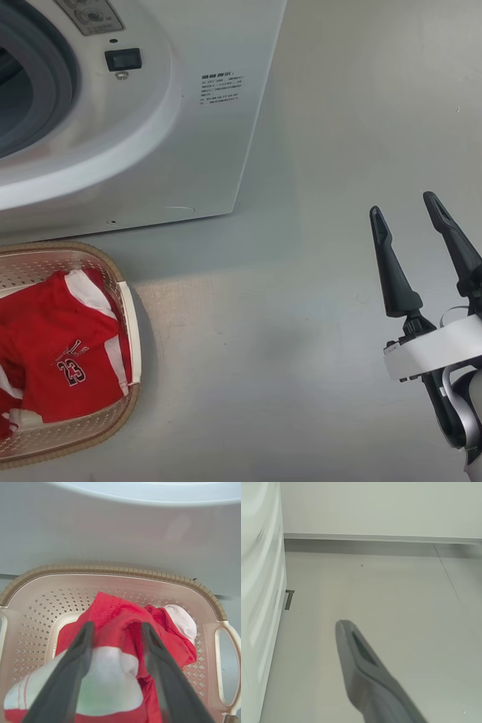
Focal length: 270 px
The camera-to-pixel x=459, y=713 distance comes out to 57 centimetres.
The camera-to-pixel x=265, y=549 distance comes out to 47 centimetres.
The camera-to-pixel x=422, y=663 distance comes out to 65 centimetres.
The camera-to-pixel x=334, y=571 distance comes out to 87 centimetres.
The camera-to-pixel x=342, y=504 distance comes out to 81 centimetres.
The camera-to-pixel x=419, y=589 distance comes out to 85 centimetres.
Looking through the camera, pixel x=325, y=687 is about 56 centimetres away.
